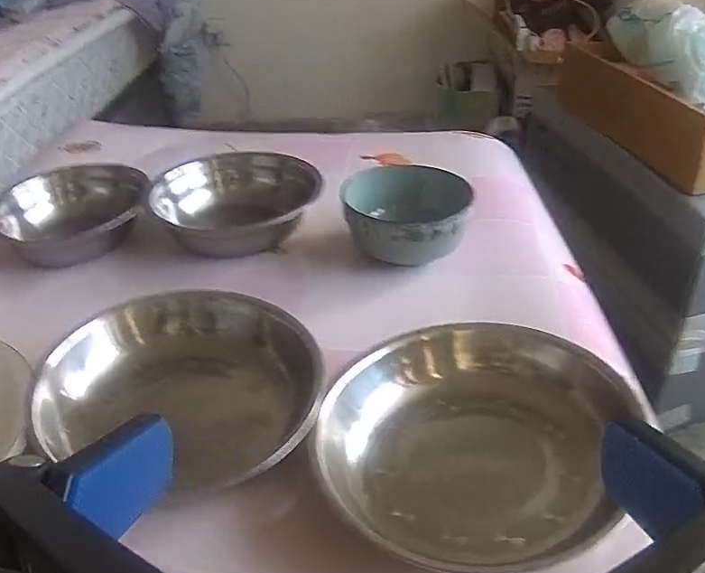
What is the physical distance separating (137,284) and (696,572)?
55.8 cm

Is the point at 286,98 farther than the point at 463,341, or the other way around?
the point at 286,98

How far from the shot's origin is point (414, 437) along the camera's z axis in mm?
414

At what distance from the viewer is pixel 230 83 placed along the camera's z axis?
212.6 centimetres

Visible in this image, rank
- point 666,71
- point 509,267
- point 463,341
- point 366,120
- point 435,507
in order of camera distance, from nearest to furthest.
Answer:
point 435,507, point 463,341, point 509,267, point 666,71, point 366,120

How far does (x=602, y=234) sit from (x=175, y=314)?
31.76 inches

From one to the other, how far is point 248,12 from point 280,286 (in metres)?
1.70

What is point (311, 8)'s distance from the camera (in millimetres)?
1984

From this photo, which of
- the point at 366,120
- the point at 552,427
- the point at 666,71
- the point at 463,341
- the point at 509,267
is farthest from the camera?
the point at 366,120

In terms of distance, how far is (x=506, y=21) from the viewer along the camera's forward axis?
1777 millimetres

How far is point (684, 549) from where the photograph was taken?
6.6 cm

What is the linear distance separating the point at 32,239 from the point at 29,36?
923 millimetres

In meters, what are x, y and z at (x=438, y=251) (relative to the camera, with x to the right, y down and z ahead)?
(0.073, -0.030, 0.574)

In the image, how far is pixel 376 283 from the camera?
22.20 inches

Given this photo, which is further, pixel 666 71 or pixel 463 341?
pixel 666 71

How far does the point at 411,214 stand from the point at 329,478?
324 millimetres

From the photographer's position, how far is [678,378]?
0.95m

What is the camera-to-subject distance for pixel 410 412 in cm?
43.0

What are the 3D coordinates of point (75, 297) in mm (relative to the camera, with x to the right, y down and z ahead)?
(-242, 11, 557)

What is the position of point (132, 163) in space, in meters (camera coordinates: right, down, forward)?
(-0.271, -0.149, 0.791)

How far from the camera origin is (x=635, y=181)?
95.1 centimetres

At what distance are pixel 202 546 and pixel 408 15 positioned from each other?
191.4 cm

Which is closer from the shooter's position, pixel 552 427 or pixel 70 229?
pixel 552 427
